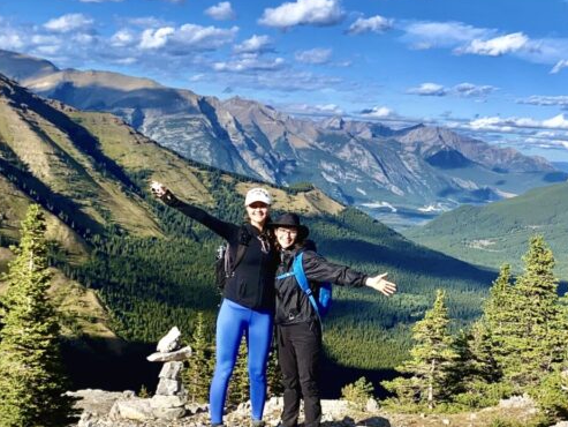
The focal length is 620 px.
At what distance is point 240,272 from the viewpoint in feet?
37.3

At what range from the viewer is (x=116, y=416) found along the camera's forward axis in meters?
18.9

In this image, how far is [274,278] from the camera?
11.4 metres

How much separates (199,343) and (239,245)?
47.2 m

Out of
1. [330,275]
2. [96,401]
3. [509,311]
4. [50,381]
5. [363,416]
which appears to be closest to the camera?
[330,275]

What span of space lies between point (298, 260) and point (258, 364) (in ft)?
7.17

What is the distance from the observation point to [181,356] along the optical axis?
121 feet

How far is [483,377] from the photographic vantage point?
47785 mm

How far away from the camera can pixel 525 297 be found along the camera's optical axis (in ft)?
141

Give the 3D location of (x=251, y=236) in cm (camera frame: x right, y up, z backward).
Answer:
(-52, -42, -1137)

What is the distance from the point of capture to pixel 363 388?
165ft

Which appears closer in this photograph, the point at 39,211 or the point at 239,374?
the point at 39,211

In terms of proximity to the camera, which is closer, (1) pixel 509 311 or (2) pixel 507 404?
(2) pixel 507 404

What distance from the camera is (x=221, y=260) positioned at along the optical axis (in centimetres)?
1143

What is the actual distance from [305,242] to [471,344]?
42.4 metres

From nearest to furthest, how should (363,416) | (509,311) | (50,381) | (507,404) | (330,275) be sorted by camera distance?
(330,275), (363,416), (507,404), (50,381), (509,311)

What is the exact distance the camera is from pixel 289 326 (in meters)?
11.2

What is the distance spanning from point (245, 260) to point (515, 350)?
38.9m

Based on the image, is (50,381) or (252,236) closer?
(252,236)

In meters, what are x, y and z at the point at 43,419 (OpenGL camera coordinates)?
(-12.44, -10.94, -35.69)

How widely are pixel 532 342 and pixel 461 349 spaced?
8.86 metres

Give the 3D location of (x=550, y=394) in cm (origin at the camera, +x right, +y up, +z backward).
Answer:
(935, -640, -2072)

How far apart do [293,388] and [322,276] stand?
101 inches
